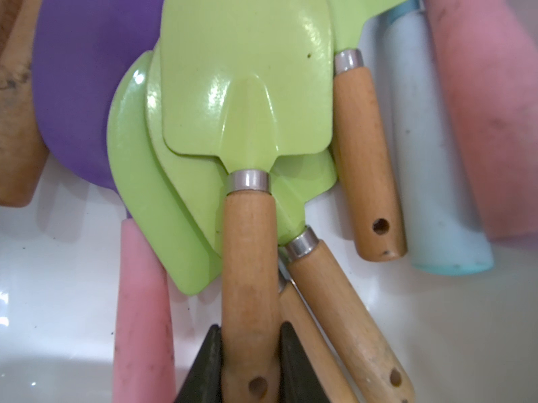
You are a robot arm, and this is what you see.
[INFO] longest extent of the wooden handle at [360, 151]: 0.078 meters.
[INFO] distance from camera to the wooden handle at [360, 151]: 0.096 meters.
